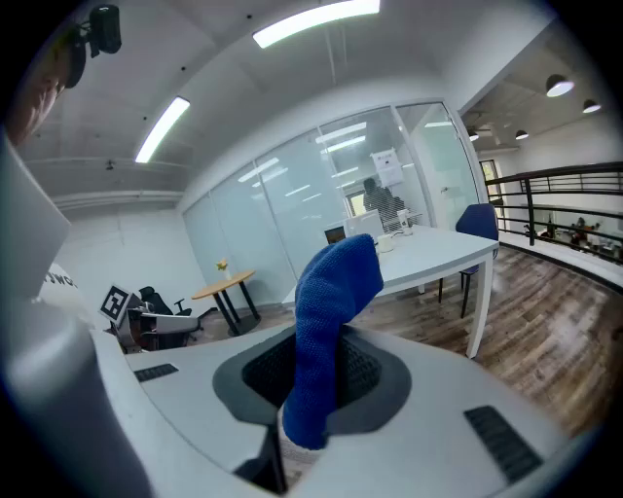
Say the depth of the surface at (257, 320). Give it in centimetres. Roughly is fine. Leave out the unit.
203
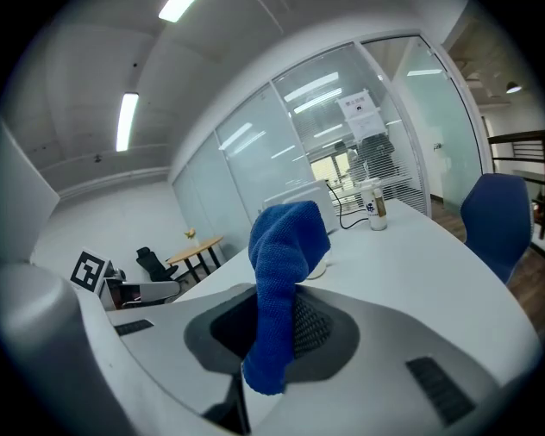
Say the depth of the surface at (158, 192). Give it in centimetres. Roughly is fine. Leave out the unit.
272
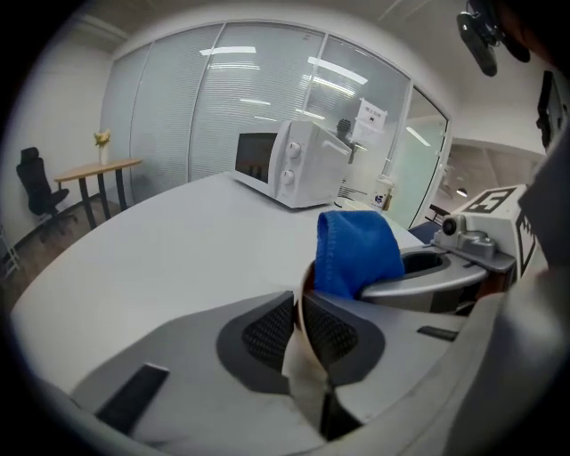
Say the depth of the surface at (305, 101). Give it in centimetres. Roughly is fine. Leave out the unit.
95
